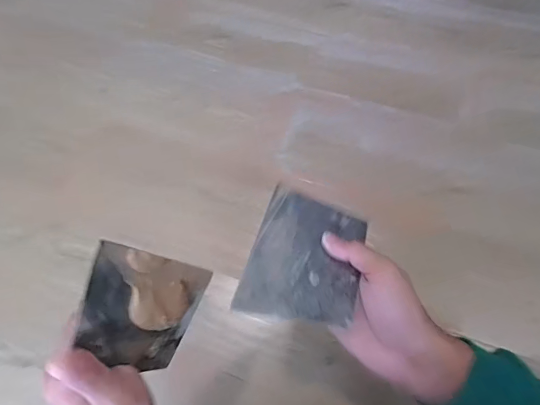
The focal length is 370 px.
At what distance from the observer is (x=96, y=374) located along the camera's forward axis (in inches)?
9.75

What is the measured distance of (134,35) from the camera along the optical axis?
91.7 centimetres

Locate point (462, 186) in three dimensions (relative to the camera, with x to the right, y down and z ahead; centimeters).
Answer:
(43.2, -3.6, 84.3)

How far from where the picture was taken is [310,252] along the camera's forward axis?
34.4 cm

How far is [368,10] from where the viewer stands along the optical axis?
939mm

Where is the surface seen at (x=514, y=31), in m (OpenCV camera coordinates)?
(0.525, -0.368, 0.799)

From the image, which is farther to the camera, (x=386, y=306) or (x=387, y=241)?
(x=387, y=241)

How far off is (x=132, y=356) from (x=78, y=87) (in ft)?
2.60

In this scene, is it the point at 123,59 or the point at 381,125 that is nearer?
the point at 381,125

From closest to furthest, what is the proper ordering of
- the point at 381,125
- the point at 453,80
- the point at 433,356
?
the point at 433,356
the point at 381,125
the point at 453,80

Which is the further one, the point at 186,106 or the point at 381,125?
the point at 186,106

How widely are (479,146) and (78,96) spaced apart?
3.061 feet

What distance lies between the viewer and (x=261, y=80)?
0.91m

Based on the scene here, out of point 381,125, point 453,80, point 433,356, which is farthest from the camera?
point 453,80

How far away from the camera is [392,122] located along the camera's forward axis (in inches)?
29.70

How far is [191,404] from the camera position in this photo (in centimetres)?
65.4

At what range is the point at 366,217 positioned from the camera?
0.80m

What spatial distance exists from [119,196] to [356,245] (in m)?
0.71

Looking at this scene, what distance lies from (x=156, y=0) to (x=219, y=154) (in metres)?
0.42

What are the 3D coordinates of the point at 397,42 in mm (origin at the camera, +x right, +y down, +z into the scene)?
(312, -394, 911)

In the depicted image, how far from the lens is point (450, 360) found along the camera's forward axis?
0.29 m

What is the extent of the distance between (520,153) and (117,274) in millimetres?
839

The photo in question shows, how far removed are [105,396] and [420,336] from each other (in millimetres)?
231
